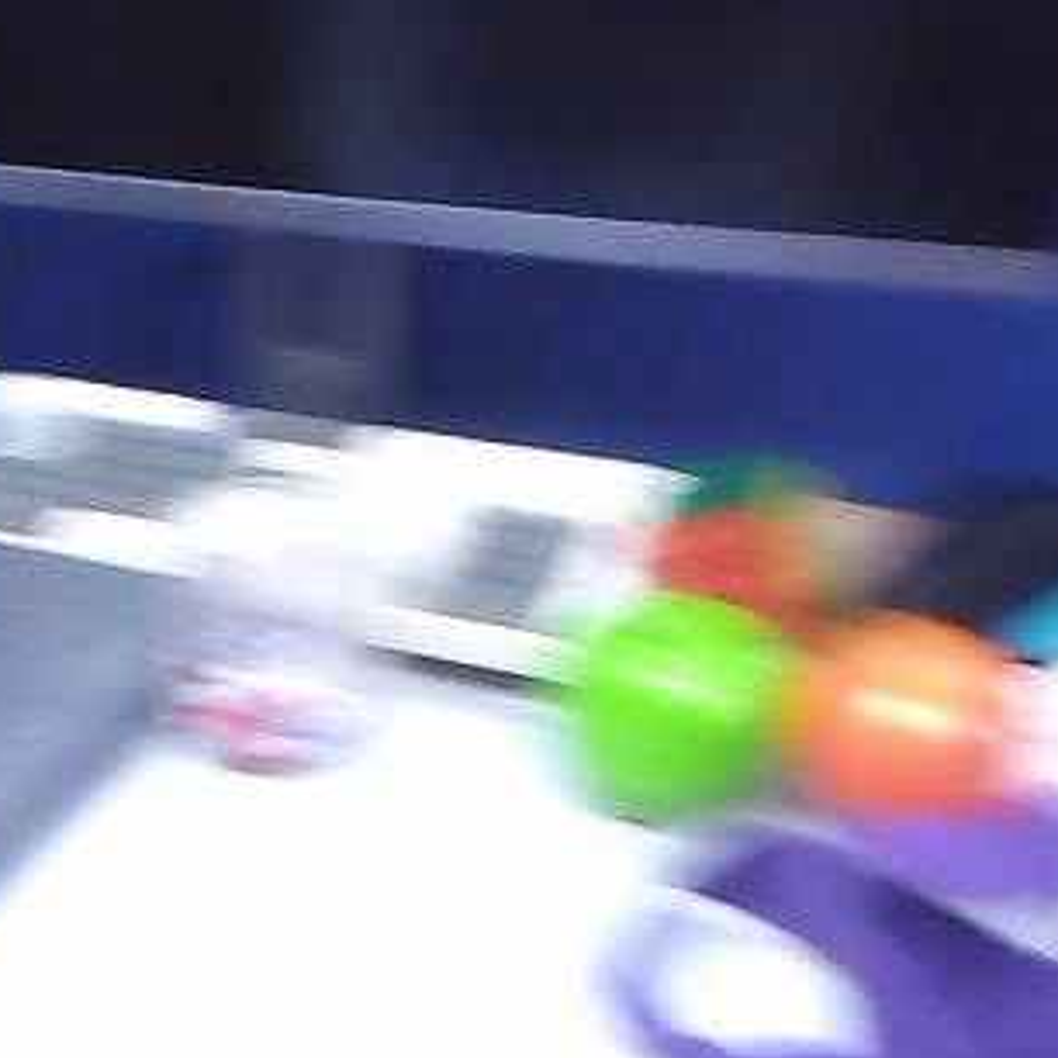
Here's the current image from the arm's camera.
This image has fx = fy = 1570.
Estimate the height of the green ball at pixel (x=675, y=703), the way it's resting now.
68 millimeters.
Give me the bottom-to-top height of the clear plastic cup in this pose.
85 millimeters.
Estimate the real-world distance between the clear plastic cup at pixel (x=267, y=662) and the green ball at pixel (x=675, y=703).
138 millimeters.
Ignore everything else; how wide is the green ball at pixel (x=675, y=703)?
71 millimeters.
